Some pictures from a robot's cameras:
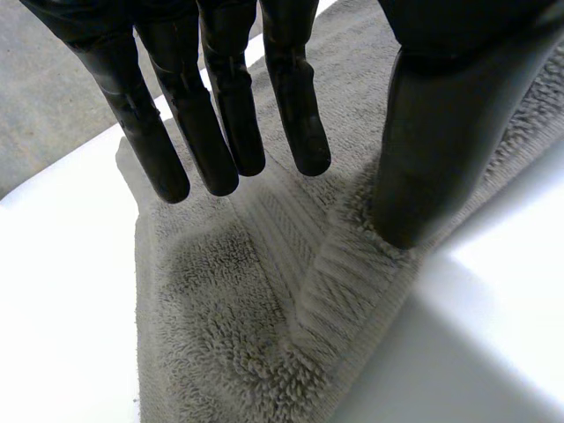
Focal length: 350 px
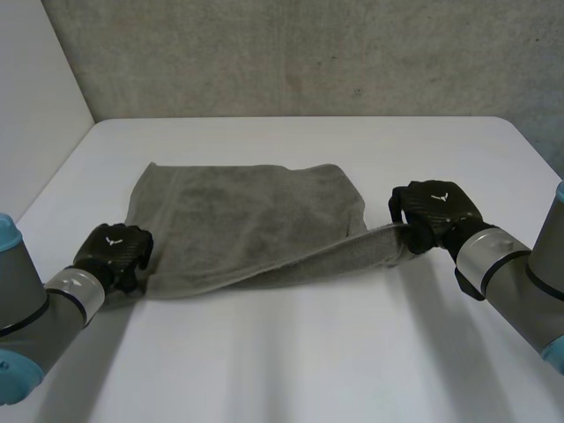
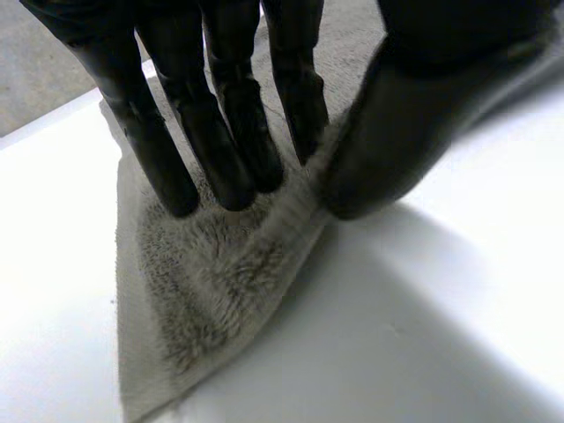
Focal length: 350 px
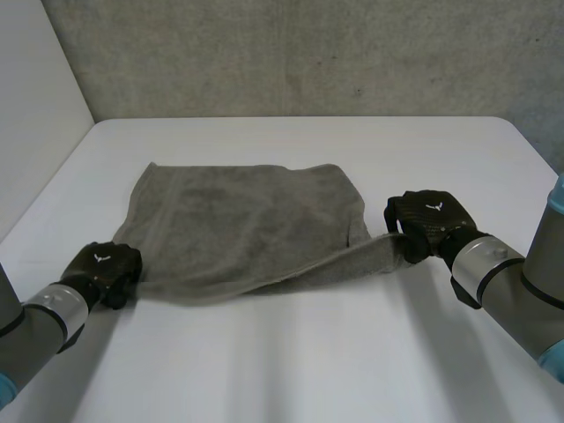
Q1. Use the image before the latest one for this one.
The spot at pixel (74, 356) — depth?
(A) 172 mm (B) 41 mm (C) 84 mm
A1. (A) 172 mm

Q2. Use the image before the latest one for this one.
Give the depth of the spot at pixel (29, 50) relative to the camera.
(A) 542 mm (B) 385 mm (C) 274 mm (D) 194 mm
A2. (A) 542 mm

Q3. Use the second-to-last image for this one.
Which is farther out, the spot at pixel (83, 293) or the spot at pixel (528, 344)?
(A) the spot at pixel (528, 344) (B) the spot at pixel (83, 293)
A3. (B) the spot at pixel (83, 293)

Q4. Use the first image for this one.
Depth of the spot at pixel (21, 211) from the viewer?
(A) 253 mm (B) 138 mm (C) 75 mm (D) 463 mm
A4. (D) 463 mm

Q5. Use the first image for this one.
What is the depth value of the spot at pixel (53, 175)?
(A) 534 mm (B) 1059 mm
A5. (A) 534 mm

